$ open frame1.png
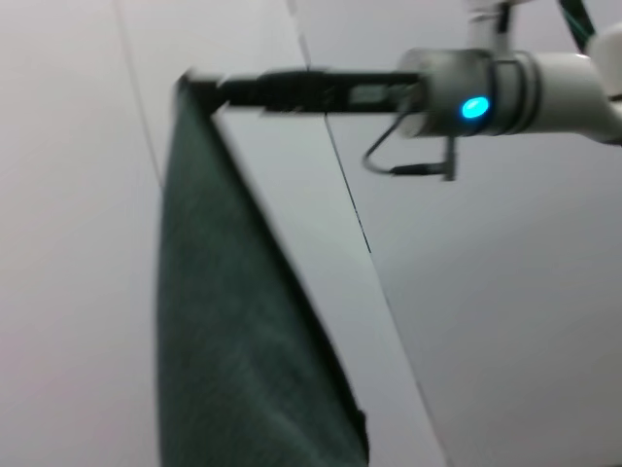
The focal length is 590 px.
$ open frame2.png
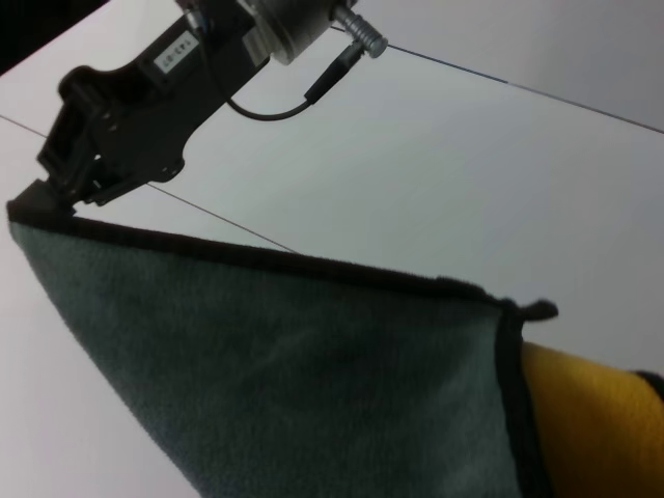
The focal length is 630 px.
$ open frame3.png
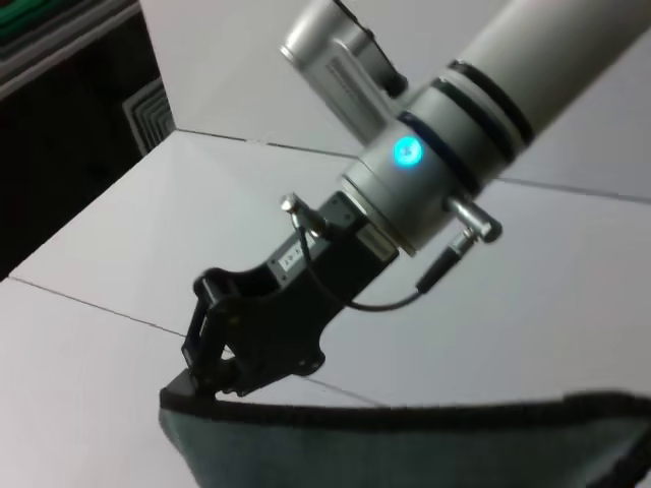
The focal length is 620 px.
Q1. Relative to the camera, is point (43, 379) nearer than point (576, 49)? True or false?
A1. false

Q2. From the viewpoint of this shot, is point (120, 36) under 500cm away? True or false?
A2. true

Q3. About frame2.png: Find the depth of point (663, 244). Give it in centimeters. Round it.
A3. 63

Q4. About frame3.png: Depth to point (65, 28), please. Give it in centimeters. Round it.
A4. 206

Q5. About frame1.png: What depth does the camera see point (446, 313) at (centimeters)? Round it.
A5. 83

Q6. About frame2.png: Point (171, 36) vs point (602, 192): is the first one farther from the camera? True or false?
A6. false

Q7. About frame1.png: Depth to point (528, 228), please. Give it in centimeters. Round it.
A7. 78

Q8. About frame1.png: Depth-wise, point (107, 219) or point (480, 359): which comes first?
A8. point (107, 219)

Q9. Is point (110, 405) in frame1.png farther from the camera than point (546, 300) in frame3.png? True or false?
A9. false

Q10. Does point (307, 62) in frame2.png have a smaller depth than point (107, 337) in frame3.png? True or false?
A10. false

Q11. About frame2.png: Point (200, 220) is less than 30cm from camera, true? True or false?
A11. false

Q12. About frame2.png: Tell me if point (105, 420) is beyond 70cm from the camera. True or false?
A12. false

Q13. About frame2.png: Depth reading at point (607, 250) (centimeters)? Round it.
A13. 63

